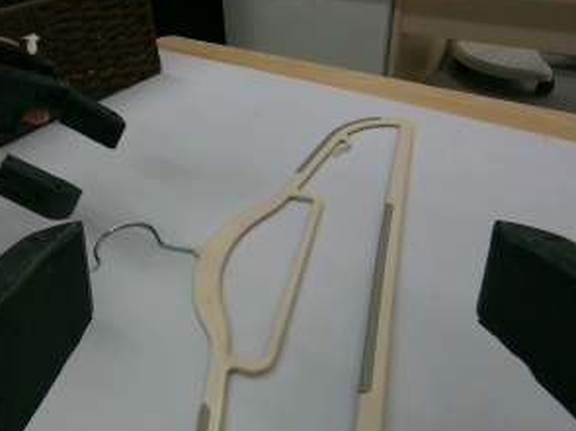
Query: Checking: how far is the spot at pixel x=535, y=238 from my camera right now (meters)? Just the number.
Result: 0.087
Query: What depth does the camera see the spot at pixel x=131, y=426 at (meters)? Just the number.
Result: 0.202
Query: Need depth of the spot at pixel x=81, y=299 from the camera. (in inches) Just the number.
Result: 3.1
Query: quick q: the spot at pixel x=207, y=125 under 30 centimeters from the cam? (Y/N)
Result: N
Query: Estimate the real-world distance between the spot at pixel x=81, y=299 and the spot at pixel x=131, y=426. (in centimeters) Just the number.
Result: 15.5
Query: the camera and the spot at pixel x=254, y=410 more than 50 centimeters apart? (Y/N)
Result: N
